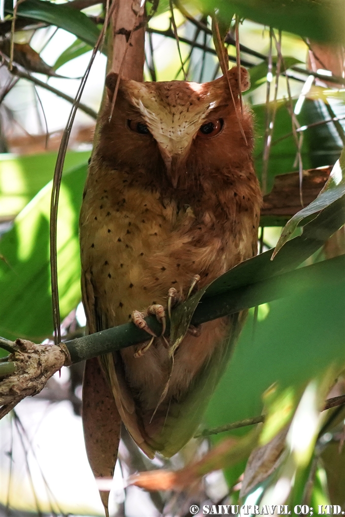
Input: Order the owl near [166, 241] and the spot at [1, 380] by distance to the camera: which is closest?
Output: the spot at [1, 380]
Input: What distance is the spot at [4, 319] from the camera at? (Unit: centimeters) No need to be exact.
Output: 40 cm
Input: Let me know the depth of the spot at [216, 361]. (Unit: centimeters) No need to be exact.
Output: 39 cm
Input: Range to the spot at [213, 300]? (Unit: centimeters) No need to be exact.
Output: 28 cm
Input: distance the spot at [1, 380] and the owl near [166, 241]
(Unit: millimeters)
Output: 124 mm
